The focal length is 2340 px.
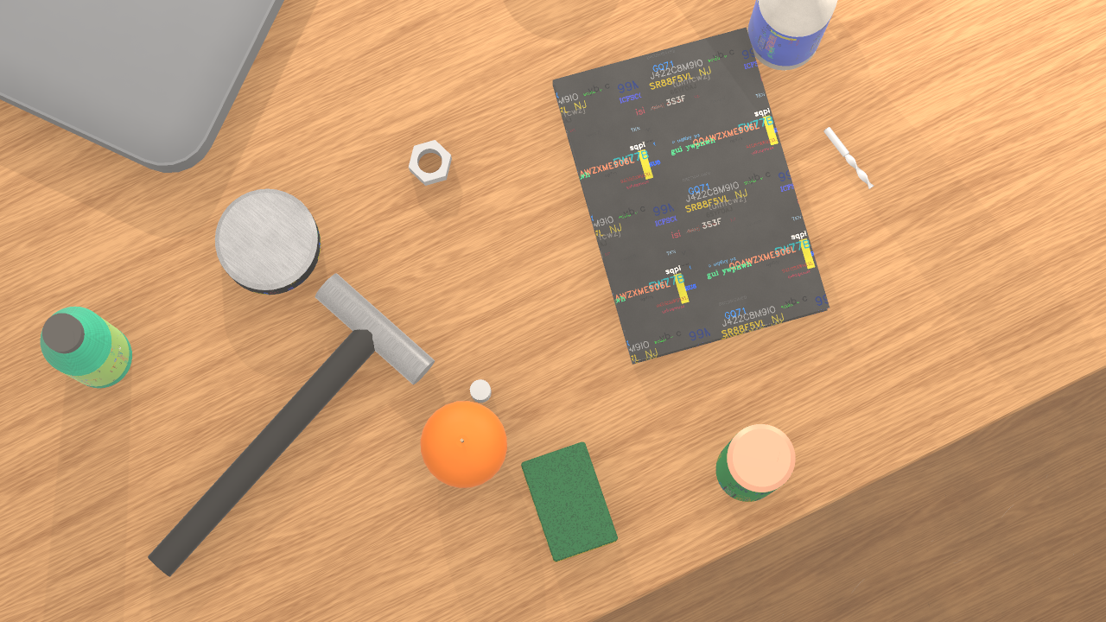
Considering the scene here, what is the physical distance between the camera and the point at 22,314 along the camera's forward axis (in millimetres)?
1954

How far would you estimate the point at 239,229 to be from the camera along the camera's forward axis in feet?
6.328

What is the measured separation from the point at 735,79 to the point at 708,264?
0.523 ft

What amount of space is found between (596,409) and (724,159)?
0.235 meters

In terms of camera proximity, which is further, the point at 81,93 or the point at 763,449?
the point at 81,93

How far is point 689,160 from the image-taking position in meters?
1.955

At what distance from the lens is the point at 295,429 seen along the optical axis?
6.295 feet

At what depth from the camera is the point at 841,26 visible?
198.9 centimetres

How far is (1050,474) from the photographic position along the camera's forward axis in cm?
265.6

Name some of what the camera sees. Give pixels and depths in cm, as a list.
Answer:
- hammer (297, 414): 191.7 cm

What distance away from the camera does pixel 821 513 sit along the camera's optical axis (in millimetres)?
2649

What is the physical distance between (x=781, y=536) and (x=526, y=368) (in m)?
0.781

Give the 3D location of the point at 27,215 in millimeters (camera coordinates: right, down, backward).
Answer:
(-442, -80, -1966)

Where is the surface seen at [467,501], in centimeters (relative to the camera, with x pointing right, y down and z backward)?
(-7.0, 15.8, -193.2)

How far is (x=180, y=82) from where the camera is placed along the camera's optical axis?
1.979 m

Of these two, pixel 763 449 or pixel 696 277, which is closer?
pixel 763 449

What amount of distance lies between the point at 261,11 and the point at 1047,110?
67.2 cm
